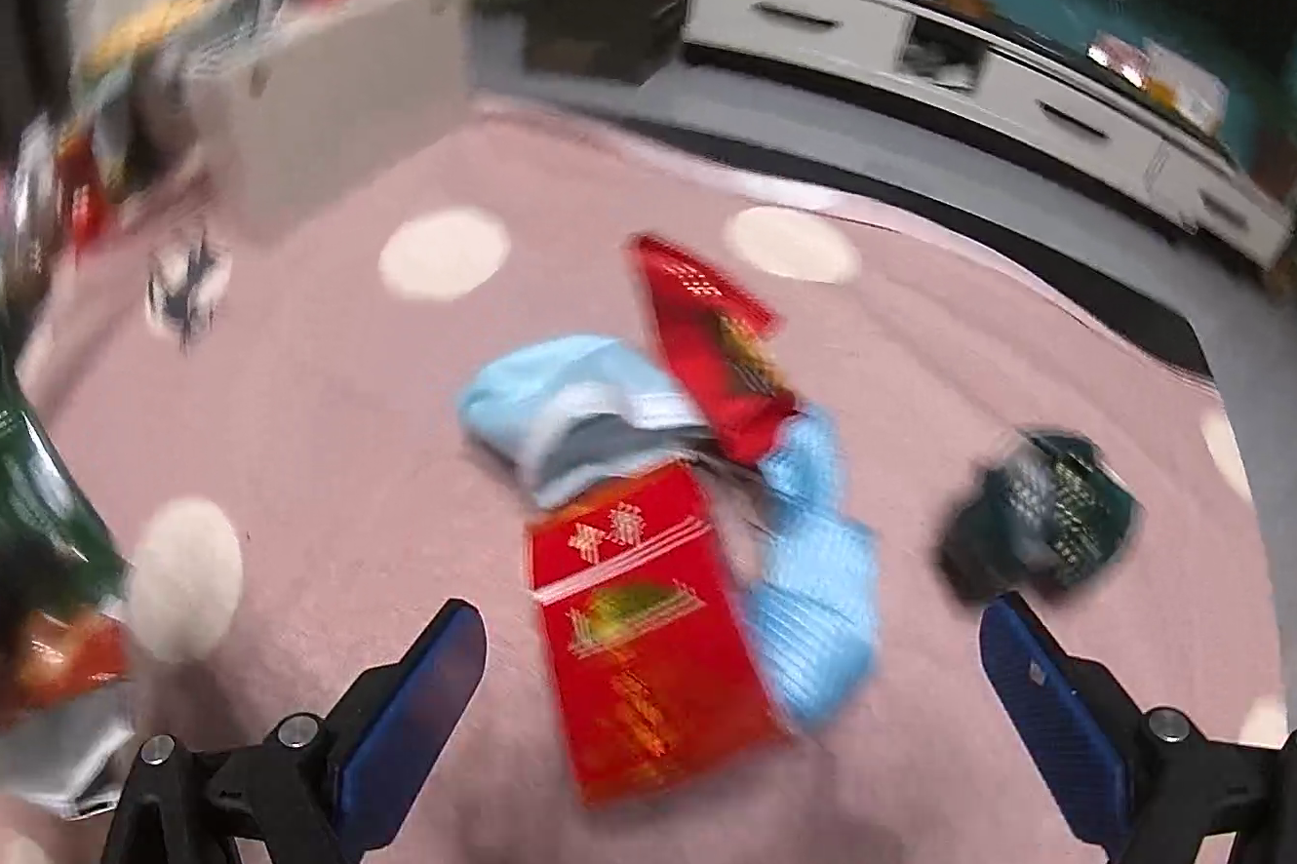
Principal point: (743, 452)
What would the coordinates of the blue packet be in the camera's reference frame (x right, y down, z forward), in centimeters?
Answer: [2.2, 4.0, 16.9]
